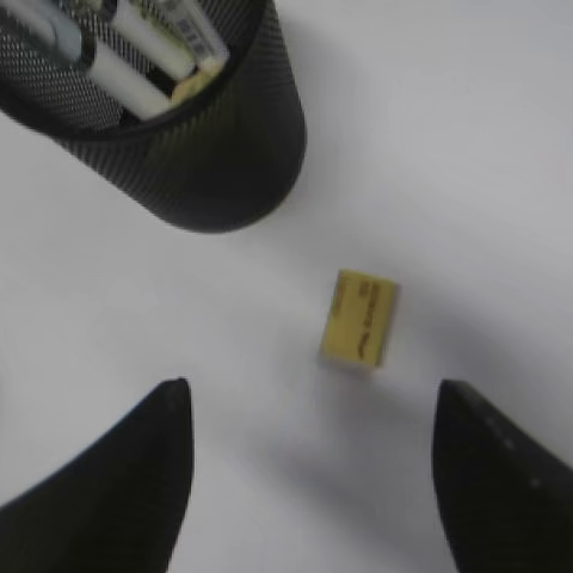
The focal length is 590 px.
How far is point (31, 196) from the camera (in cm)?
24.9
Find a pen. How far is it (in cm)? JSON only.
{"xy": [48, 29], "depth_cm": 15.9}
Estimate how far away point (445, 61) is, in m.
0.24
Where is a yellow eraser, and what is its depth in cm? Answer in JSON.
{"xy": [355, 337], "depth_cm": 21.1}
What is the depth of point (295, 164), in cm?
22.6
